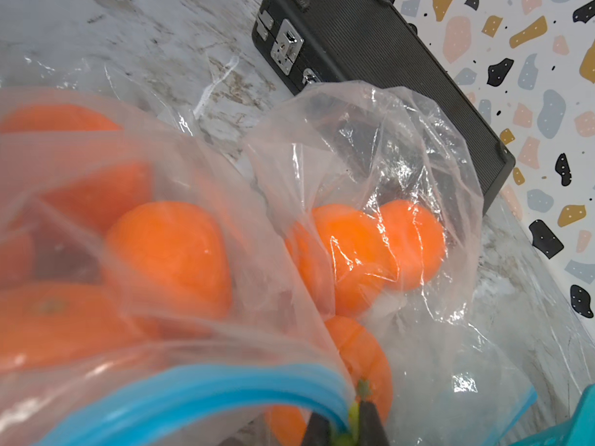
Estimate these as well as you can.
(1) distance the point at 591,235 and the point at 318,430
(in cm)
Solution: 53.9
(2) Of the point at 539,304 and the point at 318,430, is the latter farther from the camera?
Solution: nope
(3) How much more remote from the camera is the point at 591,235 than the point at 395,274? (in cm)
Solution: 20.4
(4) I want to know how far the point at 539,304 is from the point at 186,78. (in cm)
Solution: 47.3
(5) Now determine: the point at 514,222 or the point at 549,344, which is farther from the camera?
Solution: point at 514,222
